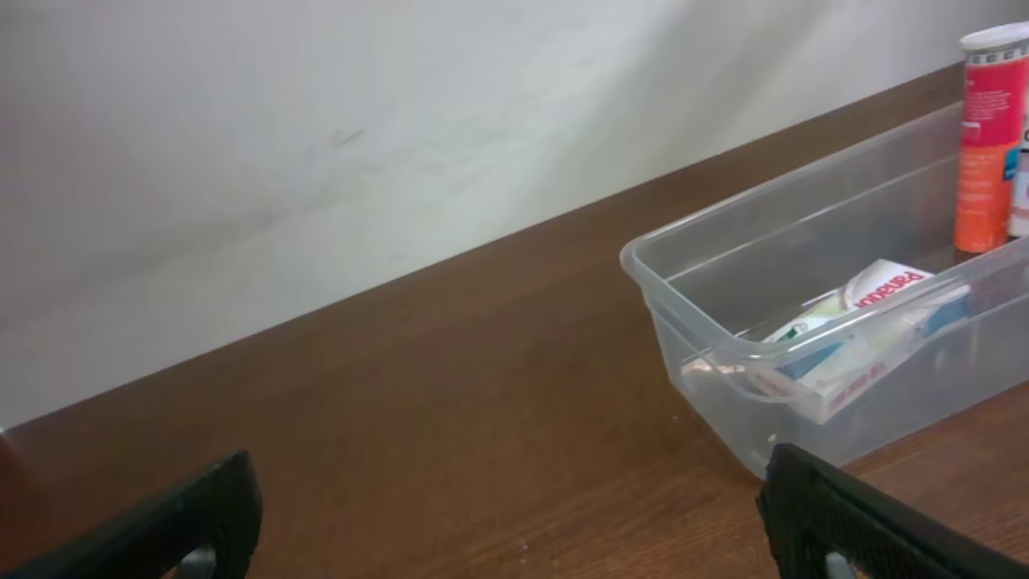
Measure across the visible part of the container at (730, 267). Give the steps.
Actual size ≈ 16.0 cm
Edges: (791, 174), (903, 435)
Size in the image = √((903 - 791)² + (435 - 174)²) = 284 px
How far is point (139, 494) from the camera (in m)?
0.423
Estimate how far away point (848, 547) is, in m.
0.072
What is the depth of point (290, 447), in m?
0.414
